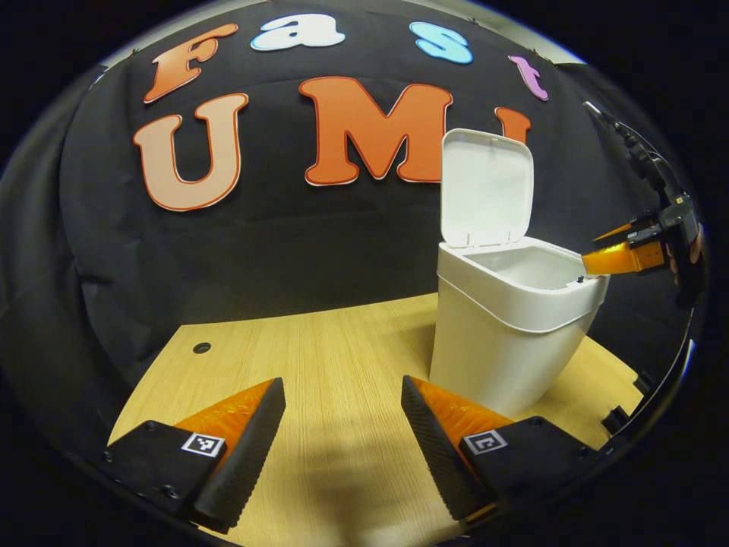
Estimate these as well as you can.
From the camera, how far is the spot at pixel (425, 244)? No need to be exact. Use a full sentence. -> Relative to the camera, the spot at pixel (425, 244) sits at a depth of 650 mm.
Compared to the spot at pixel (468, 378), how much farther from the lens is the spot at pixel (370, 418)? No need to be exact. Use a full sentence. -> How much farther the spot at pixel (370, 418) is than the spot at pixel (468, 378) from the camera: 72 mm.
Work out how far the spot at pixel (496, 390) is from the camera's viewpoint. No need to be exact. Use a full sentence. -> The spot at pixel (496, 390) lies at roughly 244 mm from the camera.
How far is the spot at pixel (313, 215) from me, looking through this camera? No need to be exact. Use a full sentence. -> The distance from the camera to the spot at pixel (313, 215) comes out to 541 mm.
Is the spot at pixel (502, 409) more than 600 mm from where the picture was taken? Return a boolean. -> False
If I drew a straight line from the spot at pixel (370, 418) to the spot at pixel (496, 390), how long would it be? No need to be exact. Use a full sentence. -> The vector from the spot at pixel (370, 418) to the spot at pixel (496, 390) has a length of 234 mm.
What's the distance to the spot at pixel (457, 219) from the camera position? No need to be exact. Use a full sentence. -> The camera is separated from the spot at pixel (457, 219) by 329 mm.
